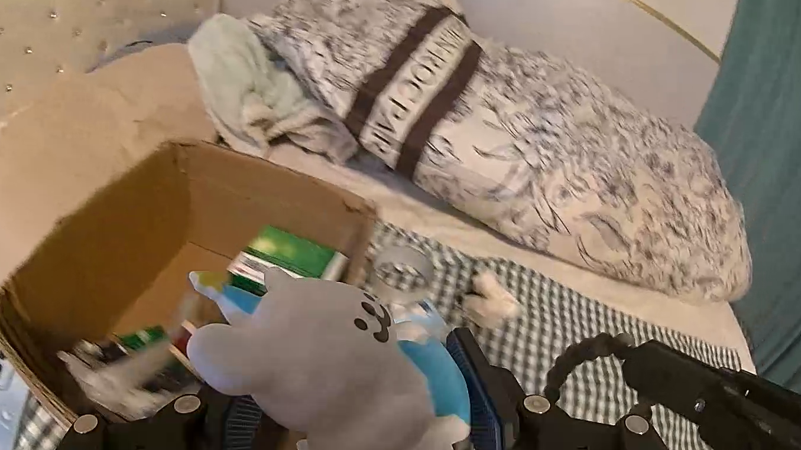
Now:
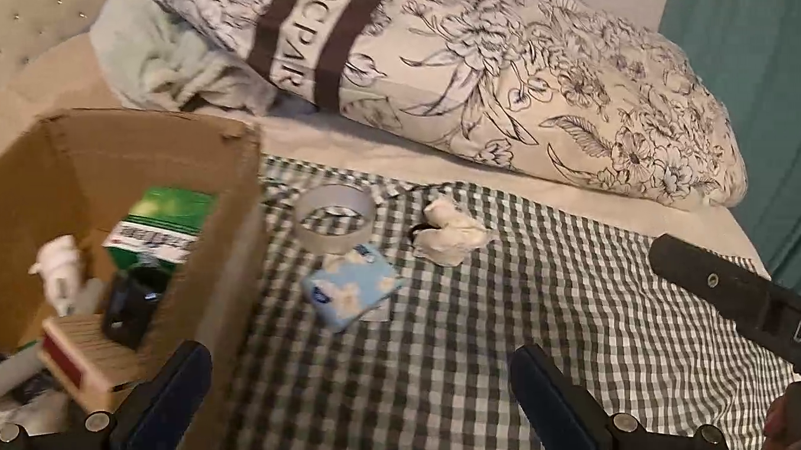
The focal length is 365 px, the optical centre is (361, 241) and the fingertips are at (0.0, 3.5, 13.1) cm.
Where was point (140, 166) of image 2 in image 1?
[256, 205]
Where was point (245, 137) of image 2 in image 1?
[366, 213]
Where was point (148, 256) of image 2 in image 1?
[271, 289]
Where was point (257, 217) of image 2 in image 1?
[360, 274]
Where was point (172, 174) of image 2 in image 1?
[286, 219]
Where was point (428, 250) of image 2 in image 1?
[473, 313]
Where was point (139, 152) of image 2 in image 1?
[259, 195]
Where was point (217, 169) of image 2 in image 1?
[332, 228]
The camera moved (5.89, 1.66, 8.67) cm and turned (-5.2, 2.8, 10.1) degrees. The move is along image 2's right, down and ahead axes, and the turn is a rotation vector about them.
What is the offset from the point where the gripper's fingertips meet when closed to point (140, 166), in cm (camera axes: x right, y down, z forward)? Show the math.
Match in image 1: (256, 205)
Lens distortion: too large to triangulate
Depth by eye ≈ 26.1 cm
Right of the camera ≈ -18.6 cm
Down from the camera ≈ -6.3 cm
From the fingertips = (right, down, depth) - fingertips = (-18.6, -6.3, 26.1) - (0.0, 3.5, 13.1) = (-18.6, -9.8, 13.0) cm
If I closed now, would that point be between the fingertips? no
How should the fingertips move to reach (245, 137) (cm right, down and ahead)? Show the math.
Match in image 1: (366, 213)
Lens distortion: too large to triangulate
Depth by eye ≈ 23.0 cm
Right of the camera ≈ -7.8 cm
Down from the camera ≈ -7.0 cm
From the fingertips = (right, down, depth) - fingertips = (-7.8, -7.0, 23.0) - (0.0, 3.5, 13.1) = (-7.8, -10.5, 9.9) cm
If I closed now, would that point be between the fingertips? no
